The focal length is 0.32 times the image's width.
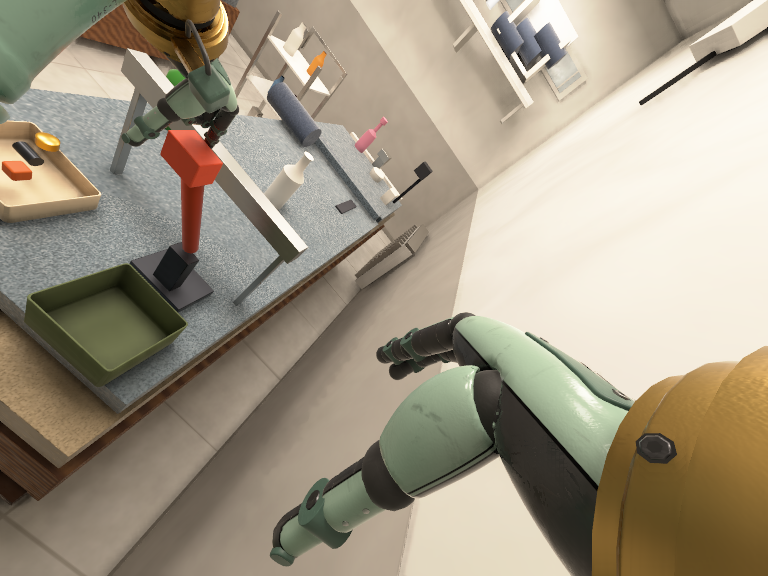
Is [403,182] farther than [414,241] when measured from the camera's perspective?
Yes

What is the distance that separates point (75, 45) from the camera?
5.502 ft

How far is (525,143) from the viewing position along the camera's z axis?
9.022 feet

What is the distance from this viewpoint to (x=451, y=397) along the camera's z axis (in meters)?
0.07

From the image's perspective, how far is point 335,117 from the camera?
320.7 centimetres

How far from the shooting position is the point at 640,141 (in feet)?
3.06

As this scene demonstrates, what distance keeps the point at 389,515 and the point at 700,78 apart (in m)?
1.79

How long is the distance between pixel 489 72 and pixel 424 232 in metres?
1.65

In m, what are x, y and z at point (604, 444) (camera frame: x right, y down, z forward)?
(0.037, 0.026, 0.047)

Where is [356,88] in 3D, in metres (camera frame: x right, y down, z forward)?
(-0.300, -2.175, 3.009)

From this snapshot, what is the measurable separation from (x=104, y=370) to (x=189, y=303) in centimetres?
22.1

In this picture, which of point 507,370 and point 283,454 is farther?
point 283,454

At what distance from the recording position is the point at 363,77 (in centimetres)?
294.3

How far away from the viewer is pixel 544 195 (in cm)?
115.9

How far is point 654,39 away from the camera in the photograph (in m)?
2.20

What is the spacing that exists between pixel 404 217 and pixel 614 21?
2.38 metres

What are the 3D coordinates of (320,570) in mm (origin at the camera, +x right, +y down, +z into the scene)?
(-87, 385, 376)

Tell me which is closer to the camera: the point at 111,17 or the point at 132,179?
the point at 132,179

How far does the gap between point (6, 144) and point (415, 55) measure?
314.8 centimetres

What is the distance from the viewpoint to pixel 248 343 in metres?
1.58

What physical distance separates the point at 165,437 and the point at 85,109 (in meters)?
1.16

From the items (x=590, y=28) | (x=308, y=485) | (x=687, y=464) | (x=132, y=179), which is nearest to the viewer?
(x=687, y=464)

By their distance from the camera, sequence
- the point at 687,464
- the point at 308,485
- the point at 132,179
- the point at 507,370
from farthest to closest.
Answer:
the point at 132,179, the point at 308,485, the point at 507,370, the point at 687,464
